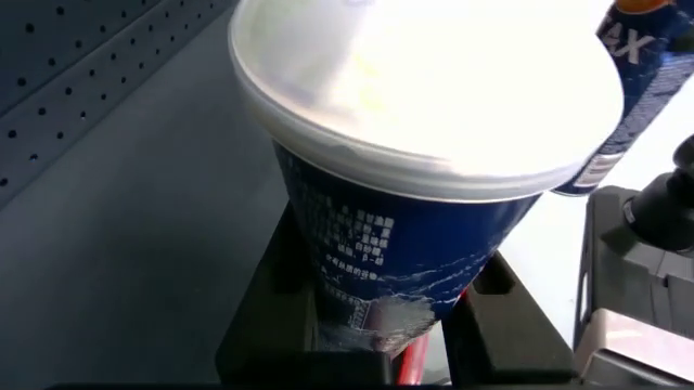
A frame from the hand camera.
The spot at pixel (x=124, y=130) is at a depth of 30.4 cm.
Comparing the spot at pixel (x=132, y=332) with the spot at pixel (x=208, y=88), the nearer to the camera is the spot at pixel (x=132, y=332).
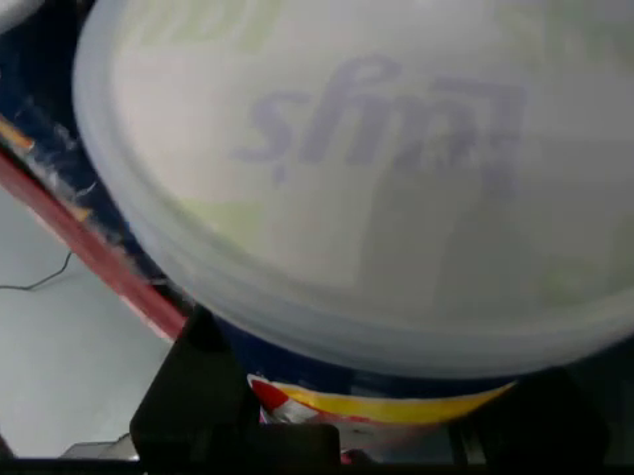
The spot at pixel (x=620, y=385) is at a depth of 25.8 cm.
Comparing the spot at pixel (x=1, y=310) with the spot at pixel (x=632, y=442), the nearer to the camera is the spot at pixel (x=632, y=442).
